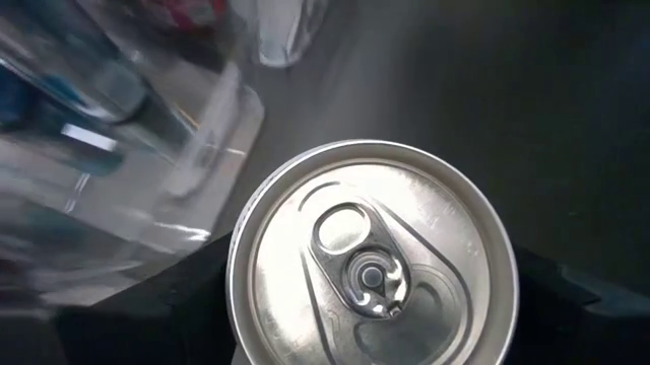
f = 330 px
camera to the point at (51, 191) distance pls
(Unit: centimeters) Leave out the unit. 23.9
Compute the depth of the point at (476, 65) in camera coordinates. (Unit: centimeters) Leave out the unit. 27.2
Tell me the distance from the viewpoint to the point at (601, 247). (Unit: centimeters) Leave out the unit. 23.4
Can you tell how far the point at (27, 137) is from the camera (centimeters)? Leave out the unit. 24.9
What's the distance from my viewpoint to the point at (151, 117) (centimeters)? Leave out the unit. 25.5
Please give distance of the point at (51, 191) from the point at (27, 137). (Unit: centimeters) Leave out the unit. 5.0
